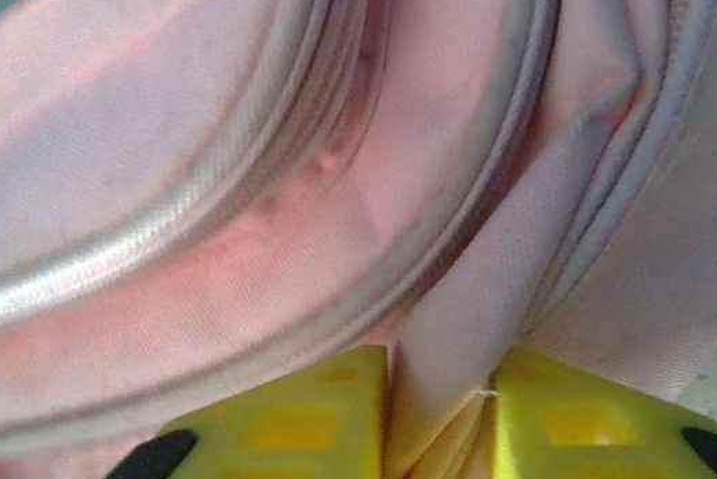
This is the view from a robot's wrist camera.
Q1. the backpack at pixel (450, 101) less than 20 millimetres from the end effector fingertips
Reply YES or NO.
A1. NO

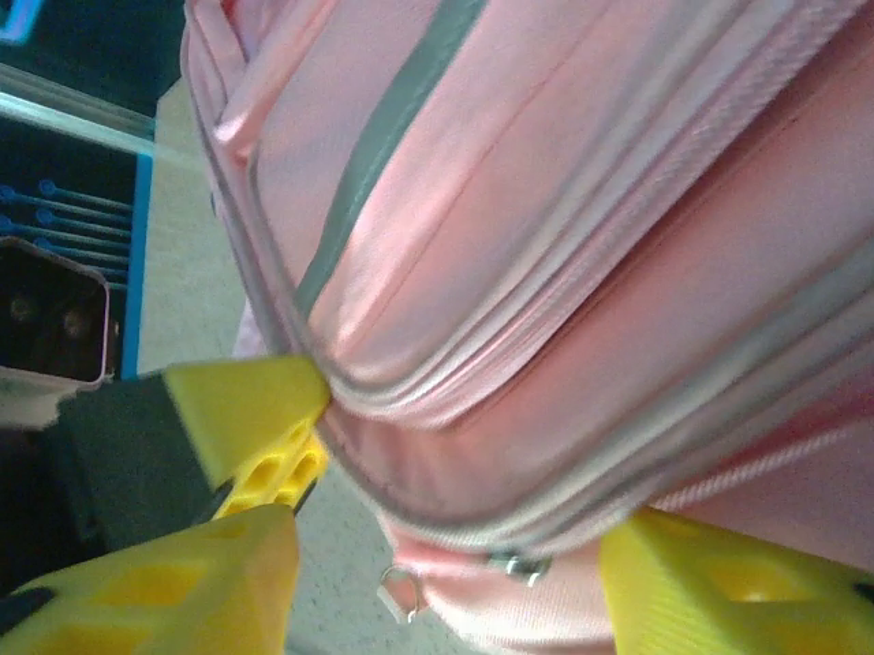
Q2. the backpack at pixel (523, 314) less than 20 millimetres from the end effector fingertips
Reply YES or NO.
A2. NO

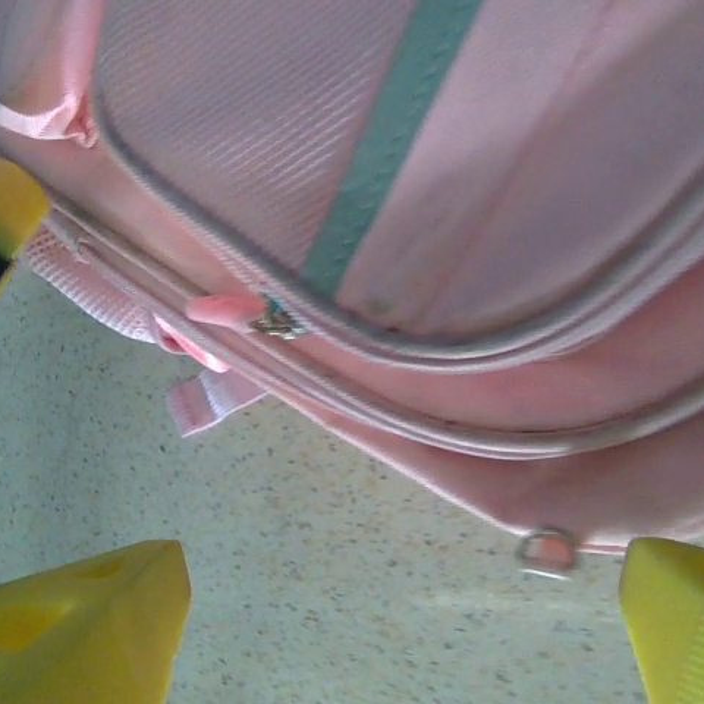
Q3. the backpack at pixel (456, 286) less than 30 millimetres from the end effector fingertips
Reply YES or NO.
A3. NO

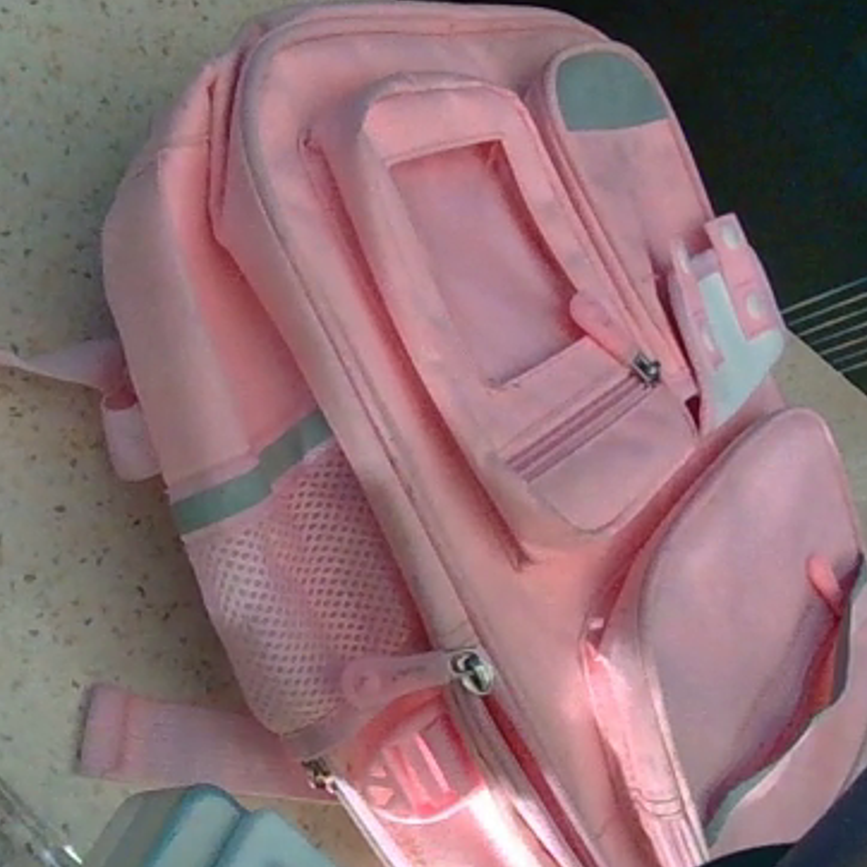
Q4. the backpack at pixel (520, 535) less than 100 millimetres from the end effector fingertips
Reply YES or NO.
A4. NO

